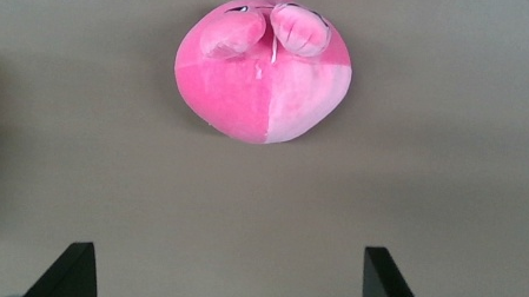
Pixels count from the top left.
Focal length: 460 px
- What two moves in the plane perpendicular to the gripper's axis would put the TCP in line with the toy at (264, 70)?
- right 1.3 centimeters and up 4.9 centimeters
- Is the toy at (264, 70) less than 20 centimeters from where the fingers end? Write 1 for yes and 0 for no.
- 0
